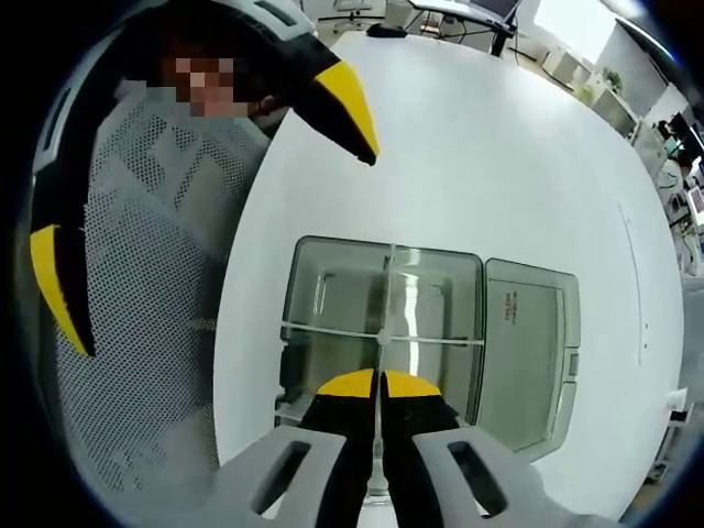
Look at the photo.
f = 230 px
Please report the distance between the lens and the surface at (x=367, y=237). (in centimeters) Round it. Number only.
19
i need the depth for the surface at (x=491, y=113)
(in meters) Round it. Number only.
0.25
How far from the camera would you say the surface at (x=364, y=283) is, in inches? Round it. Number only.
7
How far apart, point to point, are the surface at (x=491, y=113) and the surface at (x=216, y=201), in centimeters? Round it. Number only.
37
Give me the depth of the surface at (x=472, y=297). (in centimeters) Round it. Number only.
14
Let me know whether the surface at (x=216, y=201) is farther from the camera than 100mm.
yes
